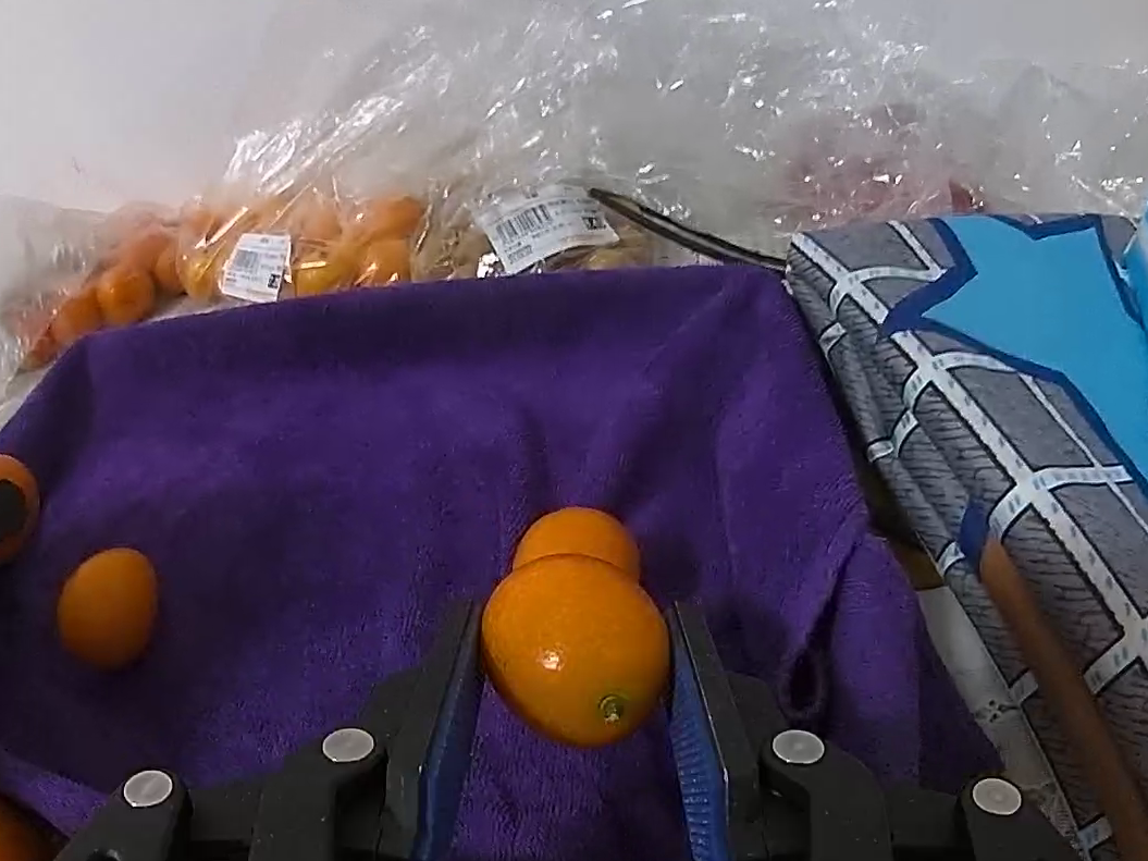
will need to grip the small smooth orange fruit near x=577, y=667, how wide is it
34 mm

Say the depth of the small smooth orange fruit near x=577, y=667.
100 mm

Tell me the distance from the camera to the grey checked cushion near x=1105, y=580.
105 mm

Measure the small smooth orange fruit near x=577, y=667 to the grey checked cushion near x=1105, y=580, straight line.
110 mm

